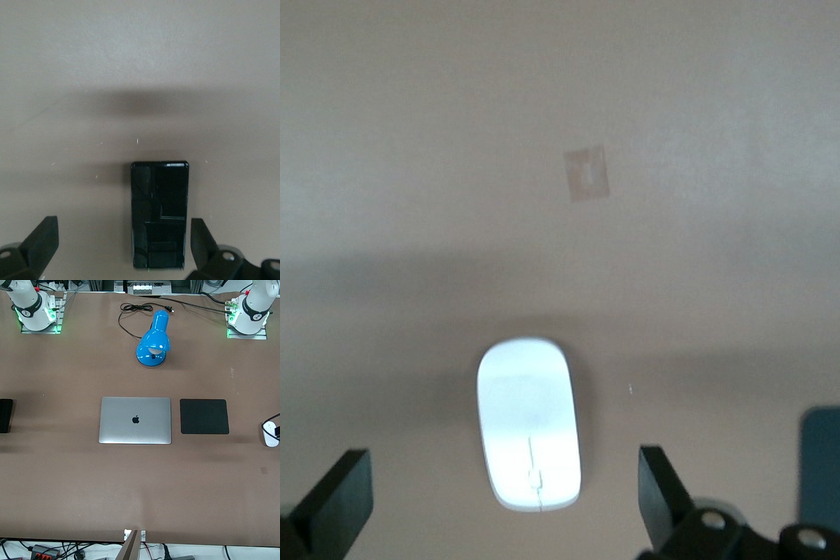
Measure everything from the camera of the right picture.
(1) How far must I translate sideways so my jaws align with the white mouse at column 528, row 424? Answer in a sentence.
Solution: The off-center distance of the white mouse at column 528, row 424 from the gripper centerline is 0.006 meters right.
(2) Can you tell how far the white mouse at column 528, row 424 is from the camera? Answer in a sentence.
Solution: Relative to the camera, the white mouse at column 528, row 424 sits at a depth of 0.279 meters.
